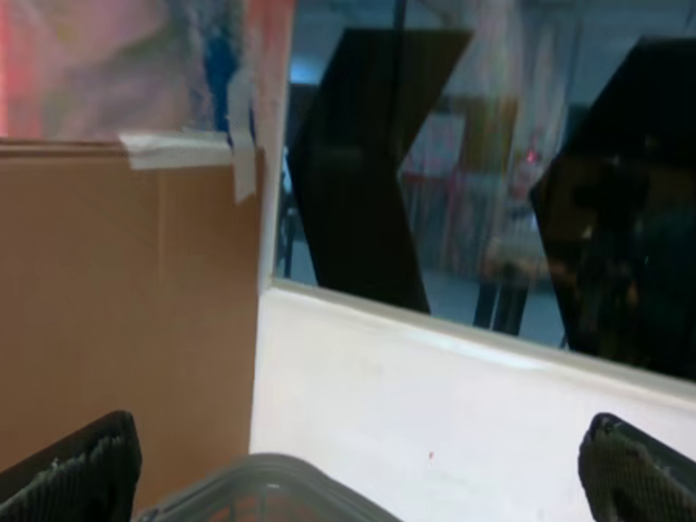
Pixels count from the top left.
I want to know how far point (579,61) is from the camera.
641 millimeters
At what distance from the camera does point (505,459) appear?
747 millimeters
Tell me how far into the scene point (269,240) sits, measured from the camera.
871 millimeters
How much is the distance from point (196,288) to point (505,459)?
529 millimeters
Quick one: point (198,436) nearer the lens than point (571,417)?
Nope
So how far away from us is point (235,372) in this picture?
873 millimeters
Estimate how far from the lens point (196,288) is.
745 millimeters
